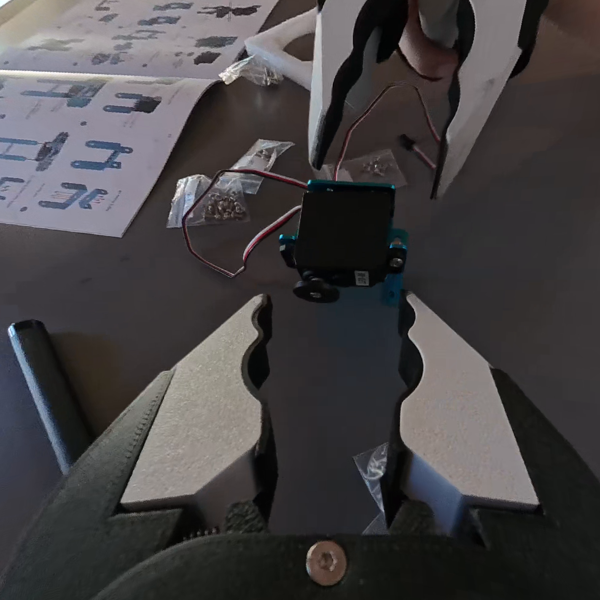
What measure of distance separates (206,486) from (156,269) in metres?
0.197

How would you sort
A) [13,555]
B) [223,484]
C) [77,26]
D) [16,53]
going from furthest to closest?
[77,26]
[16,53]
[13,555]
[223,484]

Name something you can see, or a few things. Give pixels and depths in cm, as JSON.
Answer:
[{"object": "table", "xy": [546, 293], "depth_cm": 18.0}]

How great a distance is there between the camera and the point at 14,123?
0.352 meters

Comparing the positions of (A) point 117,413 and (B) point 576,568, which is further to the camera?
(A) point 117,413

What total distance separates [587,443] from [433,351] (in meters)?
0.113

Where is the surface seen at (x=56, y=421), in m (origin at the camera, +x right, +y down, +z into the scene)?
(-0.114, 0.059, 0.172)

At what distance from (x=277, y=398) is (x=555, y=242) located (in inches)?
7.58

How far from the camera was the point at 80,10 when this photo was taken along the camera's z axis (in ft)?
1.706

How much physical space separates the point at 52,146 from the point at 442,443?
390 millimetres

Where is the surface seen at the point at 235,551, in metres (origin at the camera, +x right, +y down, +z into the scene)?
(-0.009, 0.038, 0.050)

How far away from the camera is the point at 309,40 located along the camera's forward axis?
15.16 inches

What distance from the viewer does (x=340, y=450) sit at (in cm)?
15.5

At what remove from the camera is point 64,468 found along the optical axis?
159 mm

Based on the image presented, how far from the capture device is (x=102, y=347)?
211mm

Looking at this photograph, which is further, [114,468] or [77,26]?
[77,26]

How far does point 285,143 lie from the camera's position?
27.9 cm

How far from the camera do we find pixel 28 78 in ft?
1.268
